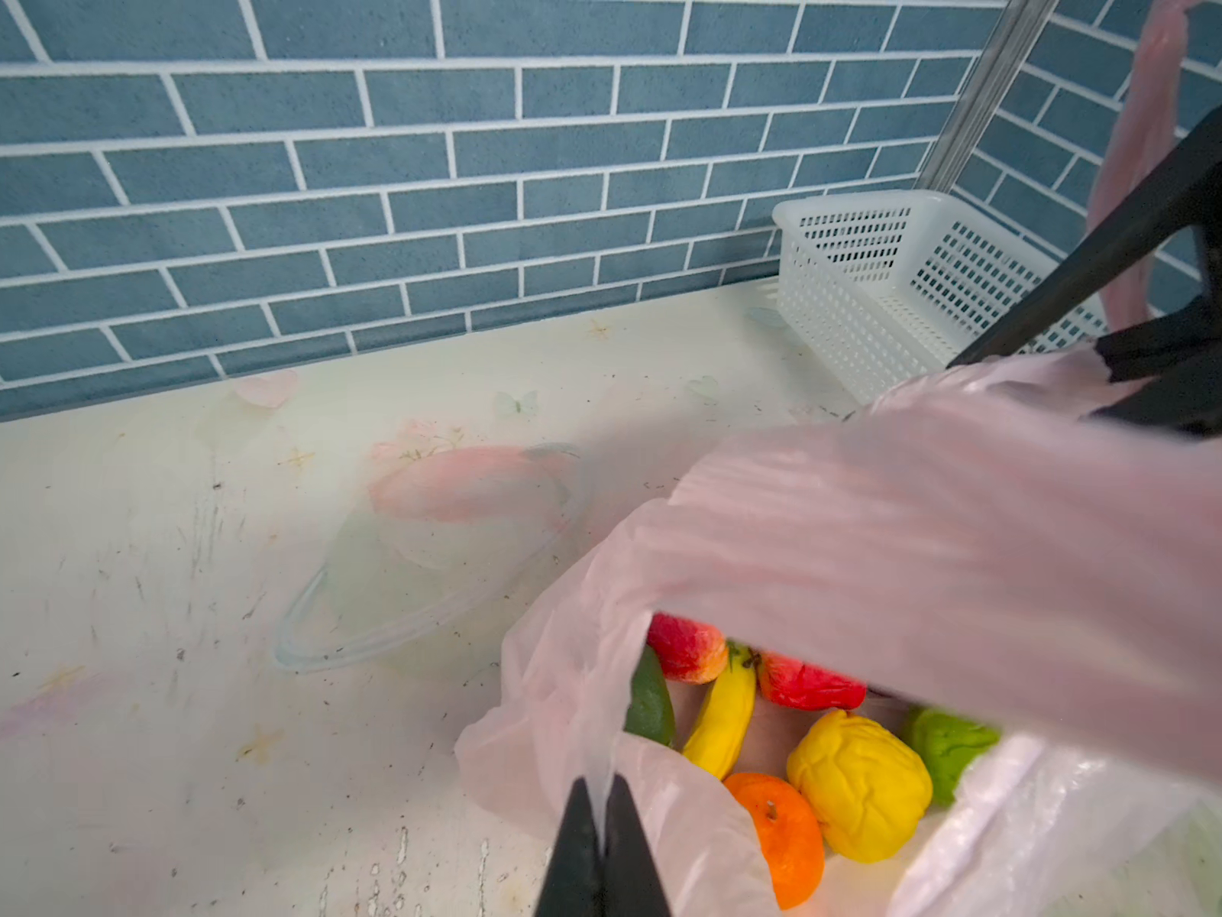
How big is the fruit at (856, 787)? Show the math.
Actual size ≈ 6.0 cm
Endpoints: (822, 831), (895, 738)
Size in the image = √((895 - 822)² + (831 - 738)²) = 118 px
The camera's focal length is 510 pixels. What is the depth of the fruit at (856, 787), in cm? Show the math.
Distance from the camera = focal length · actual size / size in the image = 510 · 6.0 / 118 = 25.9 cm
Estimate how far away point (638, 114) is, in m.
0.50
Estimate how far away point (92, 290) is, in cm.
42.2
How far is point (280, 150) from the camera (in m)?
0.41
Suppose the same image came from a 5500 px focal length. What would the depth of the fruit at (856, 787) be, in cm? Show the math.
Distance from the camera = focal length · actual size / size in the image = 5500 · 6.0 / 118 = 279.7 cm
